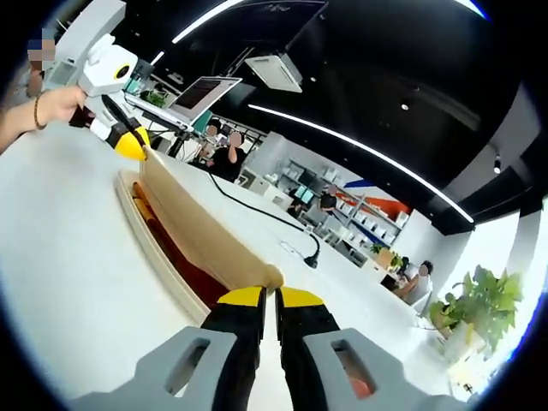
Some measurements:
What is the Euclidean distance between the open laptop @ (204, 94) and the plug @ (313, 257) in inches? Return JSON.
Answer: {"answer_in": 26.2}
Taking the spot at pixel (218, 245) as the closer one, how much farther is the plug @ (313, 257) in inches? Return JSON.
Answer: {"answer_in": 10.5}
Depth check: which is nearer the camera, the spot at pixel (356, 172) or the open laptop @ (204, 94)? Return JSON.
Answer: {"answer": "open laptop @ (204, 94)"}
What is the distance between the camera and the spot at pixel (139, 225) in inches? Return JSON.
Answer: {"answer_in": 5.9}
Quick sanity check: the spot at pixel (286, 131) more than 300 in out from the camera? Return JSON.
Answer: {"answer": false}
How far does the camera sit from the spot at pixel (259, 223) in inches? Return JSON.
Answer: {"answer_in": 19.8}
depth of the spot at pixel (249, 92)
I need it in inches. Return JSON.
Answer: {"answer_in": 65.8}
